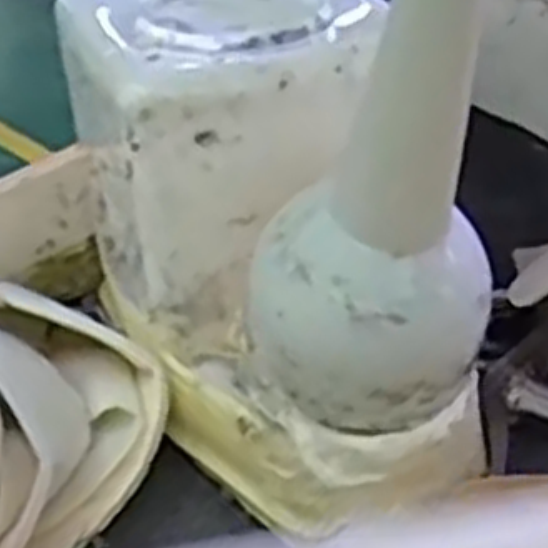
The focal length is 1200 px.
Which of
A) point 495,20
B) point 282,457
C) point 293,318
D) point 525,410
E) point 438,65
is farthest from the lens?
point 495,20

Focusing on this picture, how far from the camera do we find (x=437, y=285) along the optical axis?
0.42 metres

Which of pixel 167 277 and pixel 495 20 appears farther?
pixel 495 20

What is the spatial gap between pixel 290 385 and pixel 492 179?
352 millimetres

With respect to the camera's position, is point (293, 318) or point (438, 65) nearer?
point (438, 65)

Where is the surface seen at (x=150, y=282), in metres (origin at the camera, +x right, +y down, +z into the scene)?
(-0.050, 0.004, 0.505)

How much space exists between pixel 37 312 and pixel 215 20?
6.06 inches

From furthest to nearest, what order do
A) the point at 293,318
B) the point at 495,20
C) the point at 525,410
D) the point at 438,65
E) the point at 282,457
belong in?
the point at 495,20 > the point at 525,410 > the point at 282,457 > the point at 293,318 > the point at 438,65

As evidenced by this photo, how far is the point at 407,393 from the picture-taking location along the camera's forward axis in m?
0.42

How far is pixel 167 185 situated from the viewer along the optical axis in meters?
0.48

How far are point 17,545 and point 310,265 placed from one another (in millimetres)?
149

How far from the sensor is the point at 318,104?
18.97 inches

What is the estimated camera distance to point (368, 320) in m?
0.41

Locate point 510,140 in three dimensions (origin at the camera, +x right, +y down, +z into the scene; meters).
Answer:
(0.155, -0.087, 0.786)

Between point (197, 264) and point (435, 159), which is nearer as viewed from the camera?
point (435, 159)

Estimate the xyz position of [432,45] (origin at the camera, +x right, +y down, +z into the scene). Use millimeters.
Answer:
(48, -69, 367)

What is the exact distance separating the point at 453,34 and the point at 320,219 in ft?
0.28

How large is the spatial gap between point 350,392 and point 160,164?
0.12 m

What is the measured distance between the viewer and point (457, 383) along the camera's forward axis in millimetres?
443

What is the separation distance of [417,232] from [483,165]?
368 millimetres

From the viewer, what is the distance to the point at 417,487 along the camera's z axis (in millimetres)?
453

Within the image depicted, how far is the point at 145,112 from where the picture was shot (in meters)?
0.47

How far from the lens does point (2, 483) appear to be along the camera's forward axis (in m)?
0.45
